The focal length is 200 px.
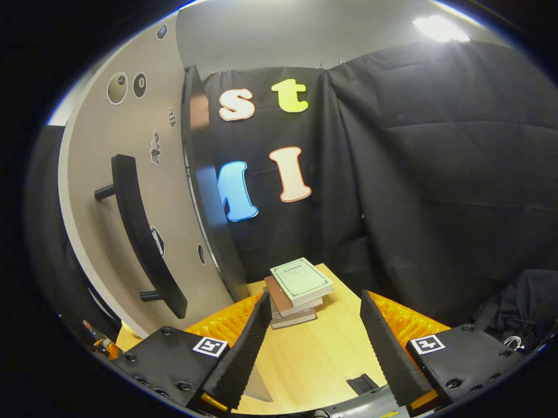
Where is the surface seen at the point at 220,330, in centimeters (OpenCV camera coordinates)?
(-3.8, 7.9, 8.9)

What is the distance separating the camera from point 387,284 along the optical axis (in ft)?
2.63

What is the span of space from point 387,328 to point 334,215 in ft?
3.08

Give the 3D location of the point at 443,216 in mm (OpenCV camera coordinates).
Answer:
(632, 27, 548)

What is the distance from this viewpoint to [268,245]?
3.171 feet

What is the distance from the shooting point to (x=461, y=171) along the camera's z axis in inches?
17.74

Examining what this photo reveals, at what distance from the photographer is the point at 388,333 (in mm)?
69

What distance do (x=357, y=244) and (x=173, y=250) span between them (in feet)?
3.05

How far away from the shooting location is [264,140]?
91.1 cm

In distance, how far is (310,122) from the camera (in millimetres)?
944

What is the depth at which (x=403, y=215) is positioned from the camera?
2.297ft

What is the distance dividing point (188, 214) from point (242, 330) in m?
0.32

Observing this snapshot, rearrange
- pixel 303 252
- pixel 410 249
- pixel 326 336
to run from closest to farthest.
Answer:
pixel 326 336 → pixel 410 249 → pixel 303 252

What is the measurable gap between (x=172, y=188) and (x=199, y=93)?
0.37 meters

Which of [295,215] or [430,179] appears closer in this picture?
[430,179]

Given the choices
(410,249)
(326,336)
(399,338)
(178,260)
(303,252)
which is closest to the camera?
(399,338)

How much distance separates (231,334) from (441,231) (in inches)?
32.26

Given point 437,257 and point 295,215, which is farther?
point 295,215

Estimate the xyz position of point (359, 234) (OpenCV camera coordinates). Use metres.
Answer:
(0.427, 0.152, 0.957)

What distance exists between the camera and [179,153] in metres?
0.35

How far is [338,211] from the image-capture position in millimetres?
970

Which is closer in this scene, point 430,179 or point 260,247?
point 430,179

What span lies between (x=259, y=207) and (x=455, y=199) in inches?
34.11
